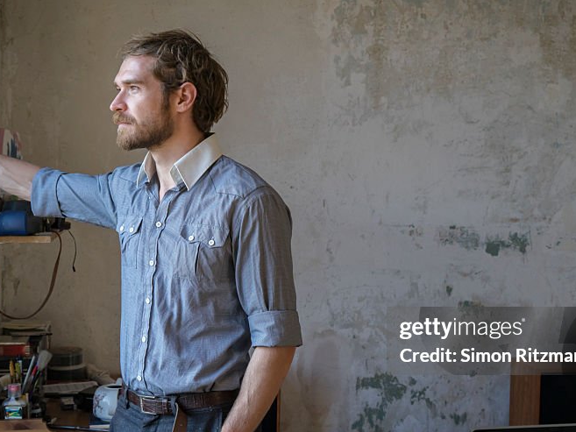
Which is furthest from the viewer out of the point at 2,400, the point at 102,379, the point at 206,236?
the point at 102,379

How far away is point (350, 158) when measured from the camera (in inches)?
133

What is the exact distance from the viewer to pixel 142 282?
194 centimetres

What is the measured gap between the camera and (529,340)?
11.8 feet

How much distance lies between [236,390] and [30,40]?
187 centimetres

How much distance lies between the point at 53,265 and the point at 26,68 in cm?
78

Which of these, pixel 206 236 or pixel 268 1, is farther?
pixel 268 1

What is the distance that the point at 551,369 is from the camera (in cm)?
324

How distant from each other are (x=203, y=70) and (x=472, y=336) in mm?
2084

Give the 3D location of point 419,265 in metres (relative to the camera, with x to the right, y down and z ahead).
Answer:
(0.58, 0.22, 3.47)

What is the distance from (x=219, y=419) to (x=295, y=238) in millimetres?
1564

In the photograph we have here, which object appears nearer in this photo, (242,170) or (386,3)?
(242,170)

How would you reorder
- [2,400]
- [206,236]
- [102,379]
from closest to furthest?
[206,236]
[2,400]
[102,379]

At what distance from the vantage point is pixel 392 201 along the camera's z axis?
3.43 meters

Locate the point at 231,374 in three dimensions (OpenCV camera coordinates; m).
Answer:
(-0.14, 0.38, 1.90)

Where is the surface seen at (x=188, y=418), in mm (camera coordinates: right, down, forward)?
(-234, 475, 1853)

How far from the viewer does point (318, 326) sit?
11.2 feet

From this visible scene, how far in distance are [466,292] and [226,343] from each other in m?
1.88

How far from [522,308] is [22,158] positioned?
7.33ft

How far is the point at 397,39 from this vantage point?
340 centimetres

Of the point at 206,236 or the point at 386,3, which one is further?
the point at 386,3

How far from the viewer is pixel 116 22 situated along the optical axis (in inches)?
126

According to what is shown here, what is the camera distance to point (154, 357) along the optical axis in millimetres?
1890
